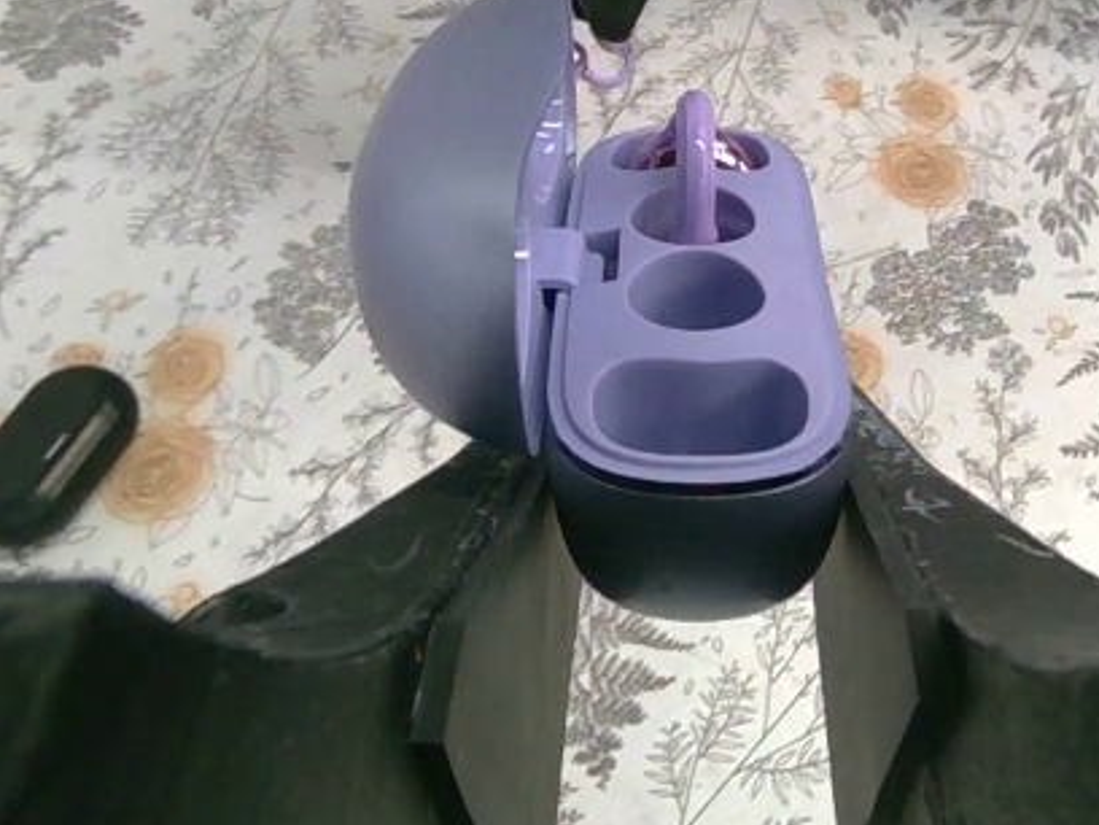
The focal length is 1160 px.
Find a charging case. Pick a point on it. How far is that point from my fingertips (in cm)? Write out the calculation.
Where the fingertips would meet: pixel (696, 401), depth ~ 14.9 cm
Charging case: pixel (626, 351), depth ~ 10.4 cm
Forward = object depth - fingertip depth = 10.4 - 14.9 = -4.5 cm
Right of the fingertips ~ -0.6 cm
Down from the fingertips ~ -1.0 cm
Distance = sqrt(forward**2 + right**2 + down**2) = sqrt((-4.5)**2 + (-0.6)**2 + (-1.0)**2) = 4.6 cm
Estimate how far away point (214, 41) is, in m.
0.52
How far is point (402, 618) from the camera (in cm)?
7.1
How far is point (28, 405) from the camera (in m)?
0.39
